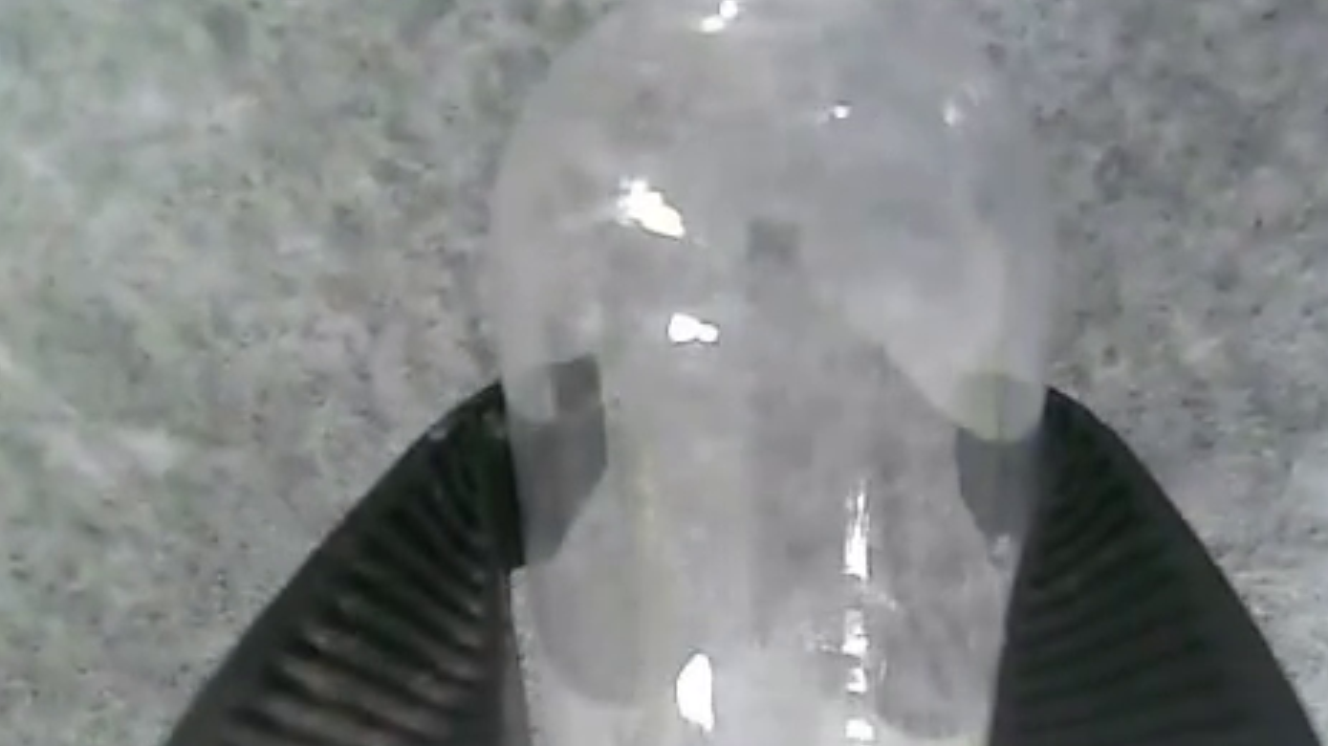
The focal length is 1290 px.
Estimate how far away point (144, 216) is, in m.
0.13
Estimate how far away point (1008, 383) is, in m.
0.13
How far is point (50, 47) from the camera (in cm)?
12.6
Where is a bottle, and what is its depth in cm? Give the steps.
Pixel: (772, 219)
Endpoints: (497, 329), (1045, 329)
Span in pixels = 1045 − 497 = 548 px
Real span ≈ 5.6 cm
Depth = focal length × real span / span in pixels = 1290 × 5.6 / 548 = 13.2 cm
